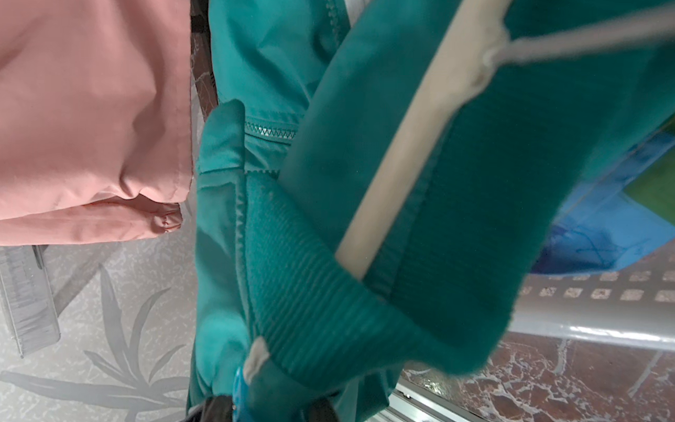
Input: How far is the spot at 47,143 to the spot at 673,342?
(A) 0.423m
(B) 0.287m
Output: A
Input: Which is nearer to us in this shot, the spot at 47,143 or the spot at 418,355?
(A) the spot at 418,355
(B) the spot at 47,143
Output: A
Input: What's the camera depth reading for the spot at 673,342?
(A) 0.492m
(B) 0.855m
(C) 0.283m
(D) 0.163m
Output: D
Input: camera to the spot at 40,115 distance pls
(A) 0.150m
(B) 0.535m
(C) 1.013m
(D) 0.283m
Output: D
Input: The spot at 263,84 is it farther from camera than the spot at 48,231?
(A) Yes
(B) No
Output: B
